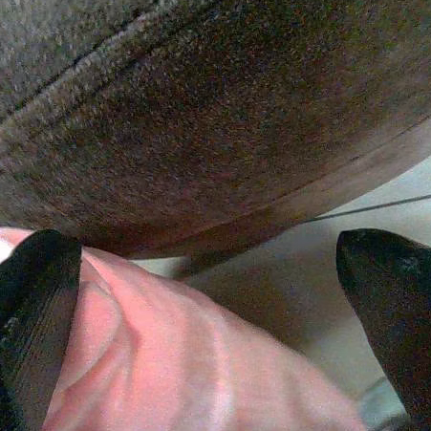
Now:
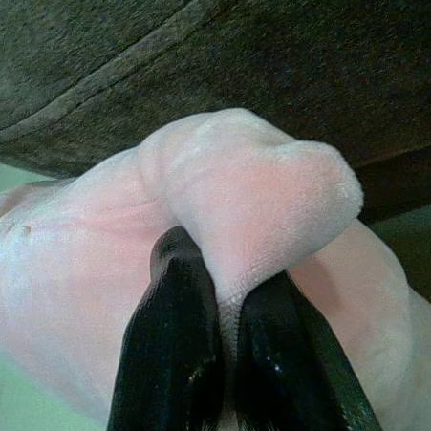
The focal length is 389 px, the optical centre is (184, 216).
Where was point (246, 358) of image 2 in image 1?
on the gripper
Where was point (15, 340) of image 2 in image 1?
out of view
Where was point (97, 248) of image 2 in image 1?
out of view
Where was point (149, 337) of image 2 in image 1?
on the gripper
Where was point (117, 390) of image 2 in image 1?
on the gripper
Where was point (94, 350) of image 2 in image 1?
out of view
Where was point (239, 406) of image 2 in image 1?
on the gripper
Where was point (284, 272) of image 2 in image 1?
on the gripper
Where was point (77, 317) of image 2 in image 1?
out of view
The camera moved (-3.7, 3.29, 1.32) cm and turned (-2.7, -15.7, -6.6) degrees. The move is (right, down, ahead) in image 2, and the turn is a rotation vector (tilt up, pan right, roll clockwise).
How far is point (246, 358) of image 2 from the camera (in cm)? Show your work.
Same point in image 1: it moves with the camera, so can't triangulate
Estimated depth: about 6.3 cm
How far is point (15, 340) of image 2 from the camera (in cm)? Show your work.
Same point in image 1: out of view, so can't triangulate
Estimated depth: about 16.7 cm
